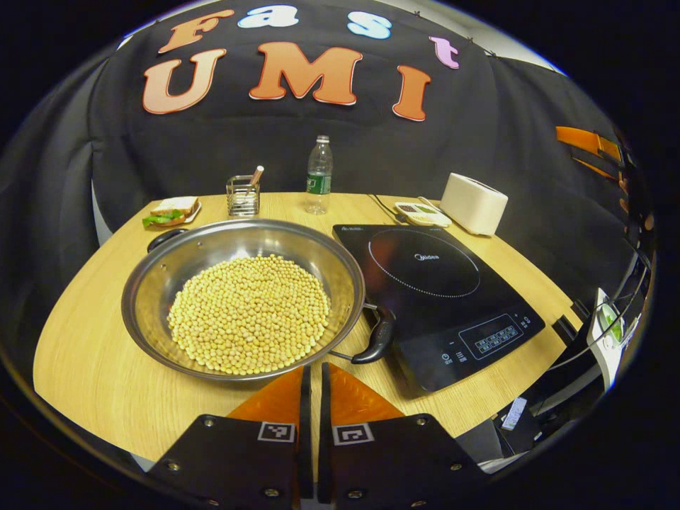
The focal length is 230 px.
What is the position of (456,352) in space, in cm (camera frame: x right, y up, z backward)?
(13.4, -12.0, -20.7)

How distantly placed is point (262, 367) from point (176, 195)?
82.9 cm

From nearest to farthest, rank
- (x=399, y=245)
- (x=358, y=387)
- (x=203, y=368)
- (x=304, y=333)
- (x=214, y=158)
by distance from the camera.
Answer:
(x=358, y=387) → (x=203, y=368) → (x=304, y=333) → (x=399, y=245) → (x=214, y=158)

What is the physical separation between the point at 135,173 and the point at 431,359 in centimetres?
105.5

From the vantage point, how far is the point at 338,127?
706 millimetres

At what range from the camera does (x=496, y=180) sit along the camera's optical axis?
0.99 metres

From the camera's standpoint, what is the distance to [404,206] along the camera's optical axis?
694 millimetres

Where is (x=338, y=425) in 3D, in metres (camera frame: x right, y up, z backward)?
(0.002, -0.083, -0.071)

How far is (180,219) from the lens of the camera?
1.397 ft

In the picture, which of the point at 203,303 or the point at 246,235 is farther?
the point at 246,235

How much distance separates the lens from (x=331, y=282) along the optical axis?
0.29 metres

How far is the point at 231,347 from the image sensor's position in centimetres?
20.2

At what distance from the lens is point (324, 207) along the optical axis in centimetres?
59.5

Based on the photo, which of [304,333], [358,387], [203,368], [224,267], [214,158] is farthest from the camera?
[214,158]

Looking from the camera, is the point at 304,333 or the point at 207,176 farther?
the point at 207,176

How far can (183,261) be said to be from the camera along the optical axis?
26.6 cm

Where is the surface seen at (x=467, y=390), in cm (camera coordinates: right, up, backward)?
(16.2, -18.2, -19.5)

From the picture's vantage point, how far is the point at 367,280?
0.993 feet

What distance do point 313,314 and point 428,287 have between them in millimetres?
167

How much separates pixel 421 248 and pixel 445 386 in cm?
28.5

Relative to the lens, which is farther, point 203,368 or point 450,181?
point 450,181

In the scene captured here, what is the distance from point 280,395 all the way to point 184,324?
0.19 m

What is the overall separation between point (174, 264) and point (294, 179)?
648 mm
